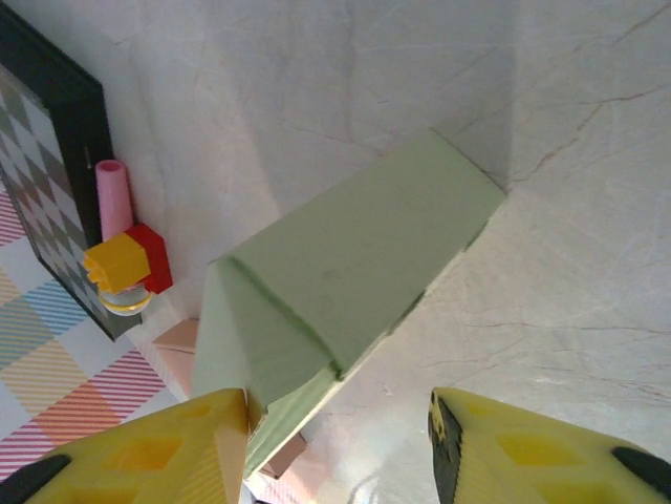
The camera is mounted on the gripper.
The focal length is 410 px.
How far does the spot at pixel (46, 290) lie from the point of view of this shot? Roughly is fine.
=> 0.68 m
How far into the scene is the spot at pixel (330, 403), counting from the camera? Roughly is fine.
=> 0.33 m
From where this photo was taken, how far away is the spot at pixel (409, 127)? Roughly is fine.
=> 0.16 m
